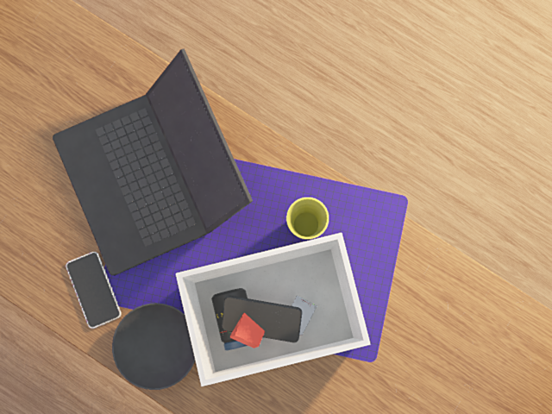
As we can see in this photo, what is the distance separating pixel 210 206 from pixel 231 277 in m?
0.153

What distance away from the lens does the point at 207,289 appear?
1699 mm

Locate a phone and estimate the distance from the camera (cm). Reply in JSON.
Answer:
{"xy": [93, 290], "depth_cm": 169.5}

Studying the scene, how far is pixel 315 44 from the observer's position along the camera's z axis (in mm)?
2484

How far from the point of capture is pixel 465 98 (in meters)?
2.460

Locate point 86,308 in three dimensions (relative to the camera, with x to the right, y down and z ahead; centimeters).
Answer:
(-37.7, 20.2, 169.1)

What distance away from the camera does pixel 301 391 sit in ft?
5.493

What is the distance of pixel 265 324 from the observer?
159.3 cm

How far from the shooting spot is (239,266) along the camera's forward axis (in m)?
1.575

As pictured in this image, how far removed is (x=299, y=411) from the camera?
5.476 ft

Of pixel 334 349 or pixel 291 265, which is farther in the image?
pixel 291 265

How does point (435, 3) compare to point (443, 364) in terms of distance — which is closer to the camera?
point (443, 364)

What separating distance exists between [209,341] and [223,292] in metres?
0.118

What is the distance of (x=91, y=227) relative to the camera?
170.8cm

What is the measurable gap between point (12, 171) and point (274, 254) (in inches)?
24.08

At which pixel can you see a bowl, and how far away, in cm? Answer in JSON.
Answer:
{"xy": [153, 347], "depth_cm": 168.3}

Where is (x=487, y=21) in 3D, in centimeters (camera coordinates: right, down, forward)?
(62.2, -54.6, 249.0)

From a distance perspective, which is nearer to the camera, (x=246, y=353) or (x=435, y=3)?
(x=246, y=353)

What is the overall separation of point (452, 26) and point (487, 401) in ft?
4.039
